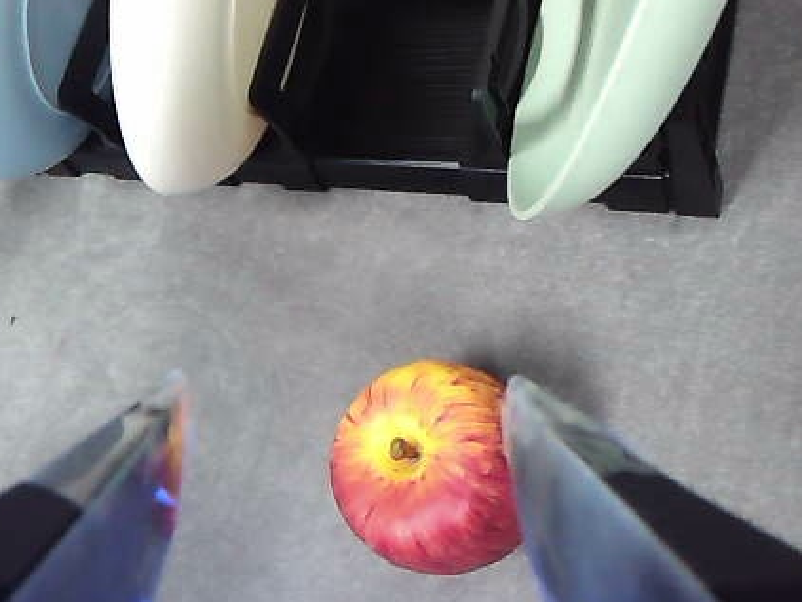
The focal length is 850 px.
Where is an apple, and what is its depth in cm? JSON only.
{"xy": [420, 483], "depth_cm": 27.5}
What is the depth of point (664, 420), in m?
0.31
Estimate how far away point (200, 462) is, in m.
0.39
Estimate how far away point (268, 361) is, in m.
0.39
